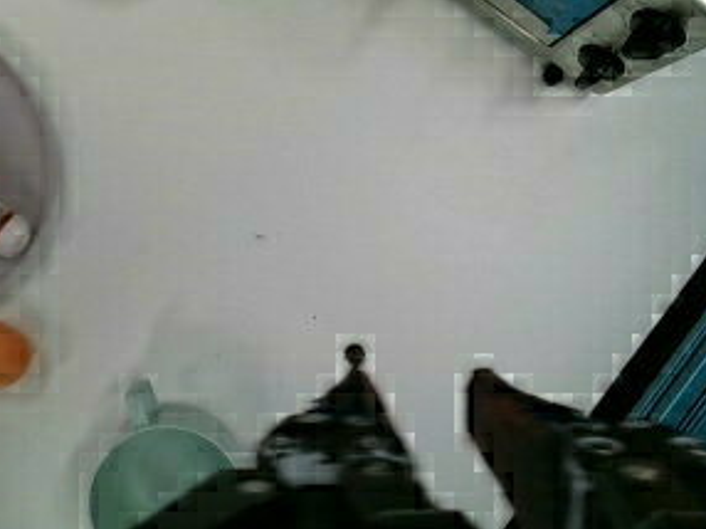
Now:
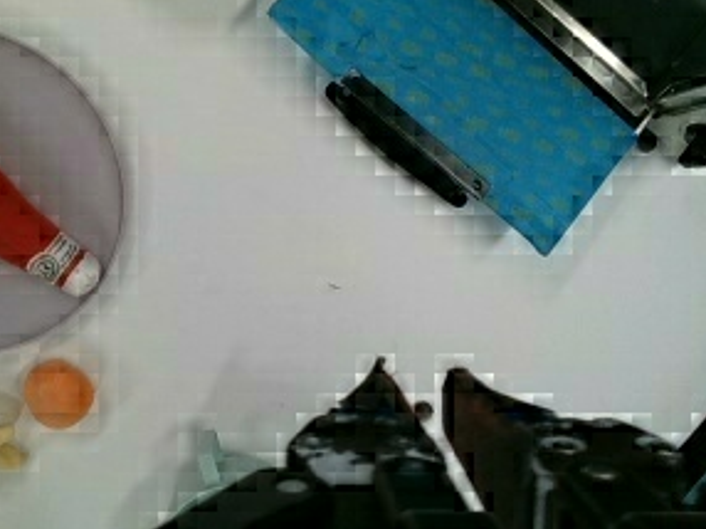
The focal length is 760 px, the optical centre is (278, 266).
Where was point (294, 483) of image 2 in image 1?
on the gripper
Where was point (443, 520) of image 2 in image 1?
on the gripper
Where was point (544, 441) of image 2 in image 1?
on the gripper
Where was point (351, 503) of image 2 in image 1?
on the gripper
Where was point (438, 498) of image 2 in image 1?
on the gripper
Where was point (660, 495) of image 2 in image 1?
on the gripper
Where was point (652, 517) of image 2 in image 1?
on the gripper
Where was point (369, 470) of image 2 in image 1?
on the gripper
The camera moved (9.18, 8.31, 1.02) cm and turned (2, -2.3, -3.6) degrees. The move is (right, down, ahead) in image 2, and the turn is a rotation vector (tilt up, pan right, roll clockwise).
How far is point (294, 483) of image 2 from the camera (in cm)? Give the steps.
Same point in image 1: it moves with the camera, so can't triangulate
Estimated depth ~ 10.8 cm
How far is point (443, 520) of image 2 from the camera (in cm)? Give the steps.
Same point in image 1: it moves with the camera, so can't triangulate
Estimated depth ~ 8.8 cm
